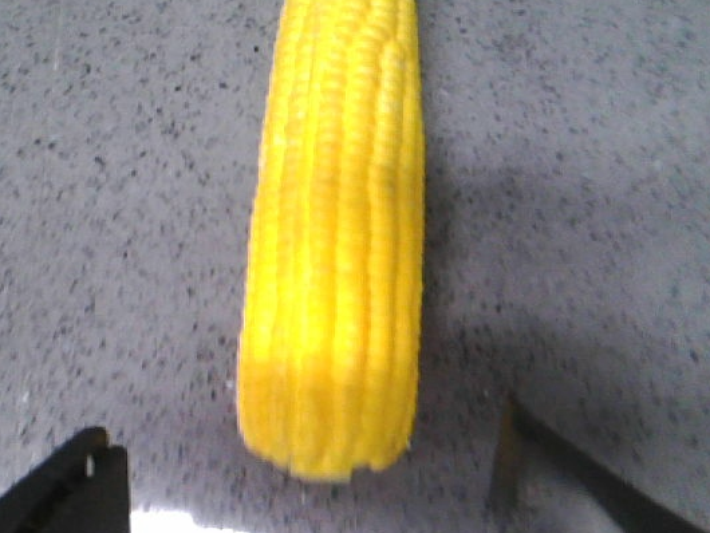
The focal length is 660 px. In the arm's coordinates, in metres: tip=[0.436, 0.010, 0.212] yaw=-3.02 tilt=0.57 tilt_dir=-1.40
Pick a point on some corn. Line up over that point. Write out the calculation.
Corn: pixel (327, 386)
Spot straight below the gripper: (317, 458)
Error right in the picture ≈ 0.003 m
Error up in the picture ≈ 0.018 m
Picture right, in the arm's axes = (cos(yaw), sin(yaw)) = (cos(-3.02), sin(-3.02)) = (-0.993, -0.121)
Picture up, in the arm's axes = (-sin(yaw), cos(yaw)) = (0.121, -0.993)
Move = error right × picture right + error up × picture up = 0.003 × (-0.993, -0.121) + 0.018 × (0.121, -0.993) = (-0.001, -0.018) m
Target = tip + move = (0.436, 0.010) + (-0.001, -0.018) = (0.435, -0.008) m
Length of the move = √((-0.001)² + (-0.018)²) = 0.018 m
Lined up already (within 0.02 m)? 0.018 < 0.02, so yes
